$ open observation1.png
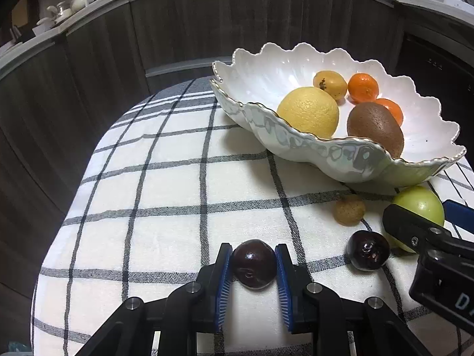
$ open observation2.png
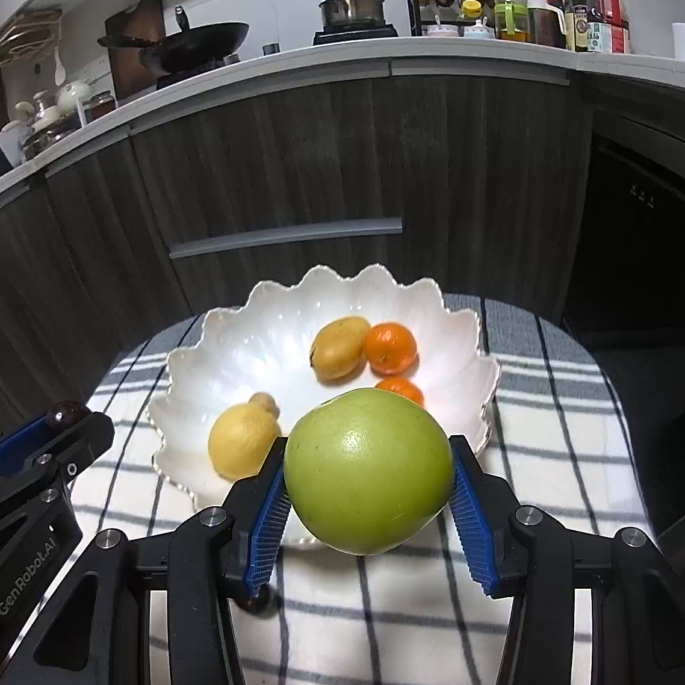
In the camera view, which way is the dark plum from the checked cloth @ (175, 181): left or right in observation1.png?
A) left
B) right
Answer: B
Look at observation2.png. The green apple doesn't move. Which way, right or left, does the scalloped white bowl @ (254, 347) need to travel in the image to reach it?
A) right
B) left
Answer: A
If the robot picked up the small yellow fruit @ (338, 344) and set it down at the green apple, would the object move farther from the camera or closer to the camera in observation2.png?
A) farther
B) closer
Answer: B
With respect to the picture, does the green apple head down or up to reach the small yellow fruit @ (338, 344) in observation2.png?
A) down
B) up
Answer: B
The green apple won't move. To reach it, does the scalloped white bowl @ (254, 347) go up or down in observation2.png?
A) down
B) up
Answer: A
